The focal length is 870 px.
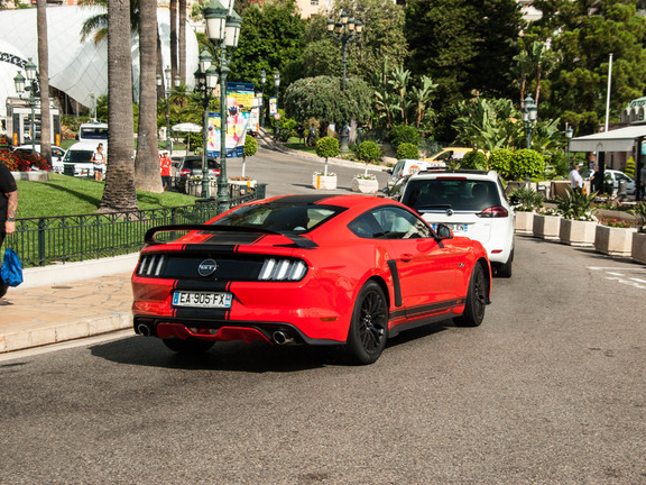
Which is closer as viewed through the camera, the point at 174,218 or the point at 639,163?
the point at 174,218

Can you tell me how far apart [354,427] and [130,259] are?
1043 centimetres

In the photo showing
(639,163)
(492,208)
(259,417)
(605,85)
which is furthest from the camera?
(605,85)

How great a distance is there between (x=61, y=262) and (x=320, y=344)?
8.14 metres

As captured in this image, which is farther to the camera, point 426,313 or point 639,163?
point 639,163

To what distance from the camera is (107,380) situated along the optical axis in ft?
24.0

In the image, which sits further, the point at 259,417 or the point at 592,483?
the point at 259,417

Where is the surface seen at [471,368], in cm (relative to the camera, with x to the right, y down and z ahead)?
(132, 112, 774)

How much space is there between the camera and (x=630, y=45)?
215ft

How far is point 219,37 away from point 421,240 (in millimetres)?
10944

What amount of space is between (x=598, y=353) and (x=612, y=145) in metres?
25.6

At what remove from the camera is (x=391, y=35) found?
7343cm

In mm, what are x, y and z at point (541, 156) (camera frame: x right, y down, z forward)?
(8837, -3476, 35253)

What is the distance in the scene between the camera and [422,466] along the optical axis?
4969 mm

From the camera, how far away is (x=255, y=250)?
7.18 m

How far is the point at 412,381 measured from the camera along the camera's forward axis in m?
7.21

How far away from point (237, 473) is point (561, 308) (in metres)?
7.81

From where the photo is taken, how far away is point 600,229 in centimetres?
2064

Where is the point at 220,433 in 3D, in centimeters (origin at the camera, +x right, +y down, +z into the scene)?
(-66, 123, 560)

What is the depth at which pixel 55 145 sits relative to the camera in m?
56.5

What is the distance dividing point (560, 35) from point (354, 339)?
64507 millimetres

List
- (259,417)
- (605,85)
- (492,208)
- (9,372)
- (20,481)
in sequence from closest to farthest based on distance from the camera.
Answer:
(20,481)
(259,417)
(9,372)
(492,208)
(605,85)

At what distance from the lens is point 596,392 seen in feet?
22.5
